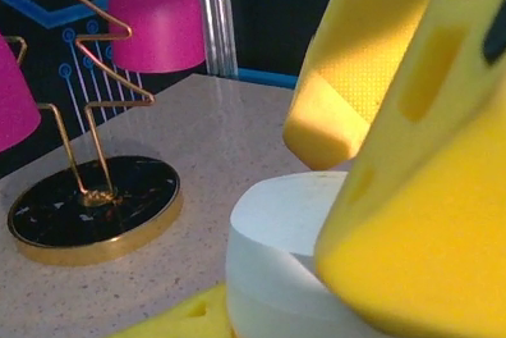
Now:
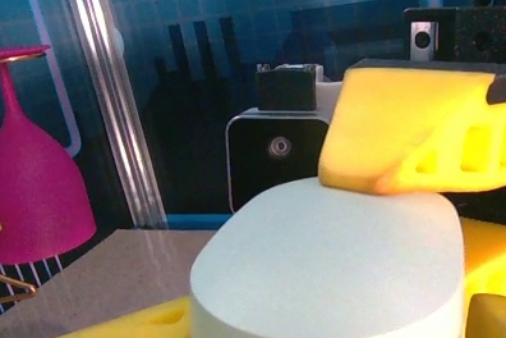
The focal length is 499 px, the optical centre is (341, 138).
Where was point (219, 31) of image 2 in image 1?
out of view
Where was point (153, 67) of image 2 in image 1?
out of view
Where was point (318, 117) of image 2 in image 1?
out of view
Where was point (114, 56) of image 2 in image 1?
out of view
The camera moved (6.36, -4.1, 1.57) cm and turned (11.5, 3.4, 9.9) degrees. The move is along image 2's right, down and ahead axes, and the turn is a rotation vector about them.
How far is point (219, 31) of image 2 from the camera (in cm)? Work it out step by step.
Same point in image 1: out of view, so can't triangulate
Depth ≈ 71.0 cm
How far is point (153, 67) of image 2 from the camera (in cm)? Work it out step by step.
Same point in image 1: out of view, so can't triangulate
Depth ≈ 75.9 cm
